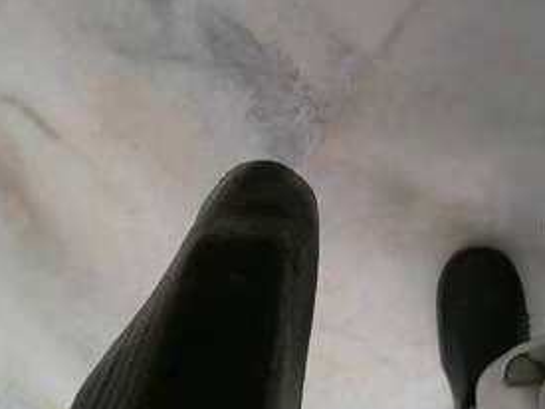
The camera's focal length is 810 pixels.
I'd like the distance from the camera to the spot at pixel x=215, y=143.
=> Its depth is about 66.9 cm.
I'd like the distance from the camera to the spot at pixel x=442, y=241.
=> Its depth is about 64.7 cm.
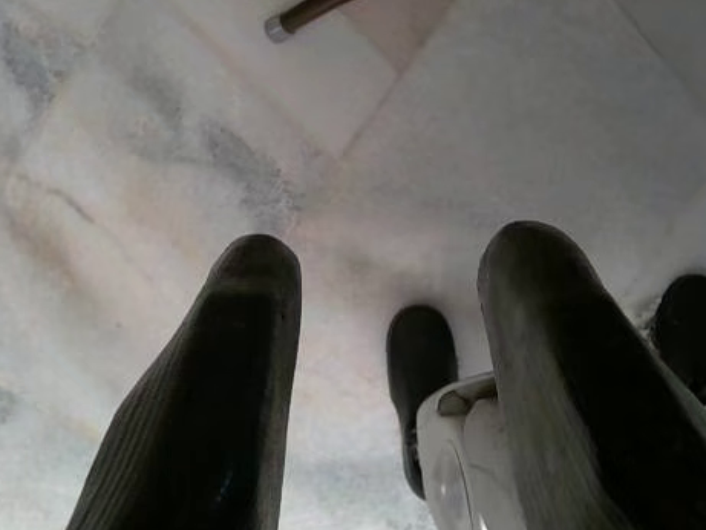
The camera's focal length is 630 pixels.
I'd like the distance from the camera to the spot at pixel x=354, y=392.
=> Its depth is about 66.3 cm.
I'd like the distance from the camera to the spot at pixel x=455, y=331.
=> Its depth is about 66.1 cm.
